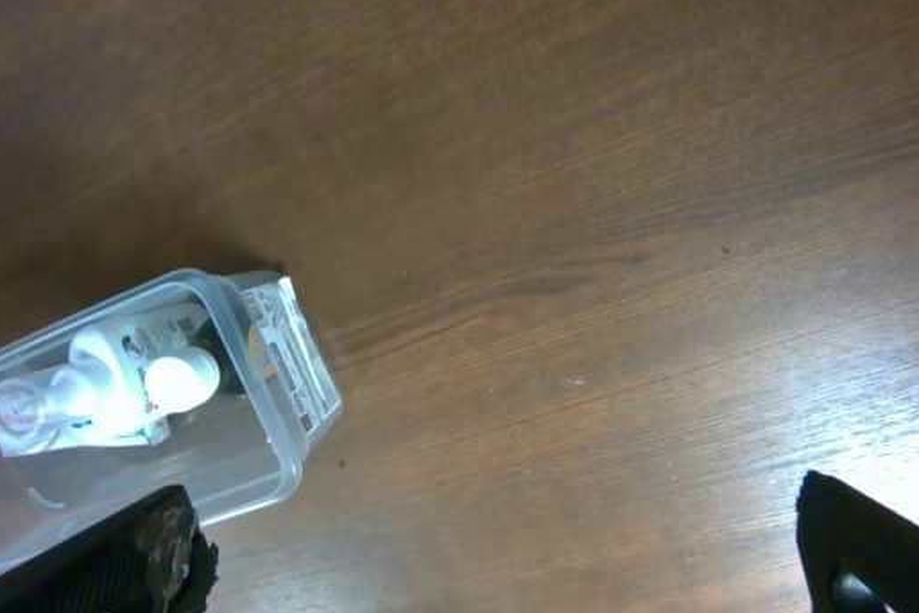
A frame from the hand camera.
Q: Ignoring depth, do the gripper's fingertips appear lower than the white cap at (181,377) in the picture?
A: yes
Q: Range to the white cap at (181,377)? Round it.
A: 29 centimetres
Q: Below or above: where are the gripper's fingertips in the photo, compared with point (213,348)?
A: below
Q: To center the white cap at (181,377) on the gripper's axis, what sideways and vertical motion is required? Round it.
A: left 14 centimetres / down 8 centimetres
